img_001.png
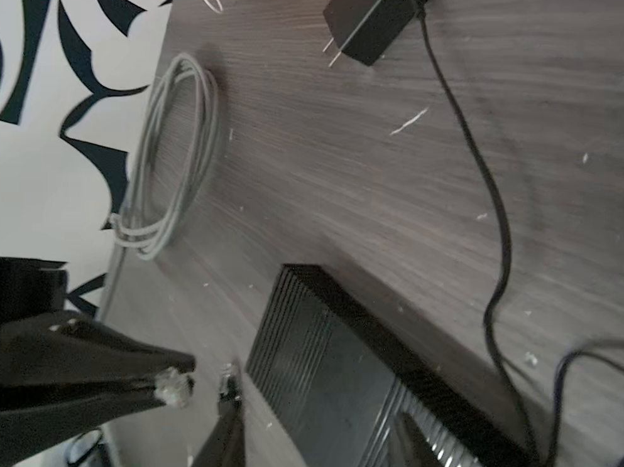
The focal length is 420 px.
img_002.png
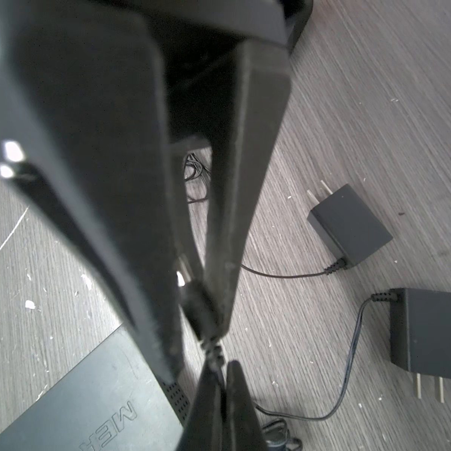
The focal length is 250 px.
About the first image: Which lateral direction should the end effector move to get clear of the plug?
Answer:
right
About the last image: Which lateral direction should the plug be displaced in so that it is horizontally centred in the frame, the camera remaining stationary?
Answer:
left
